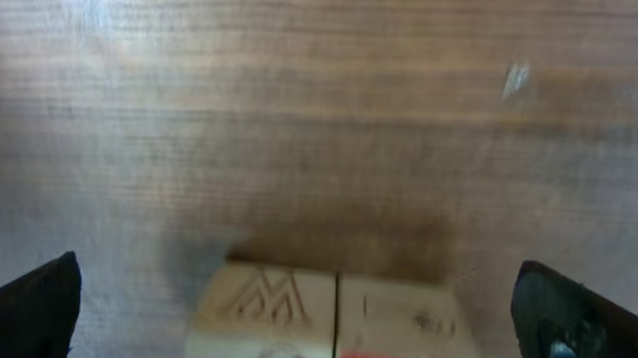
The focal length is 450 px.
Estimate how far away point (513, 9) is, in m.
0.103
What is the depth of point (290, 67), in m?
0.109
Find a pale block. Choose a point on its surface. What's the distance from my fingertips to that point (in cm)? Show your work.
Where the fingertips would meet: at (295, 281), depth ≈ 9.5 cm
Pale block: at (262, 324), depth ≈ 9.2 cm
Ahead = object depth − fingertip depth = 9.2 − 9.5 = -0.3 cm
Right of the fingertips ≈ -0.7 cm
Down from the fingertips ≈ 0.8 cm
Straight-line distance = √(ahead² + right² + down²) = √((-0.3)² + (-0.7)² + 0.8²) = 1.1 cm
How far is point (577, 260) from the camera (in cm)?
10.9
